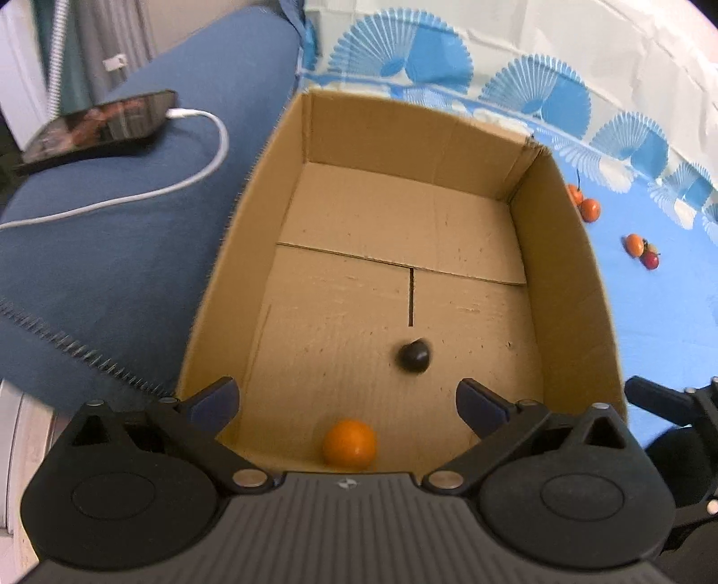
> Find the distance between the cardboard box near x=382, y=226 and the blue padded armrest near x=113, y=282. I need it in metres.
0.260
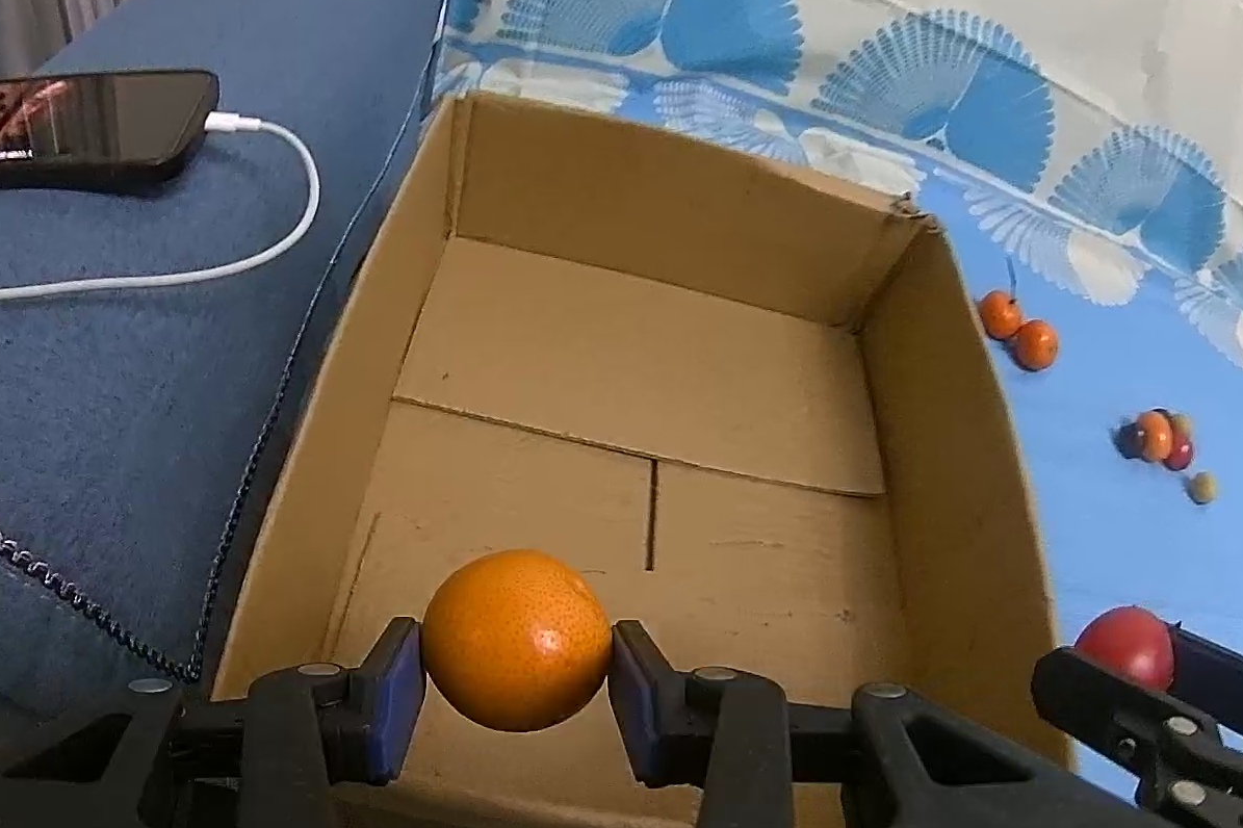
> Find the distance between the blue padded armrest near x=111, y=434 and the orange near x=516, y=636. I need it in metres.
0.171
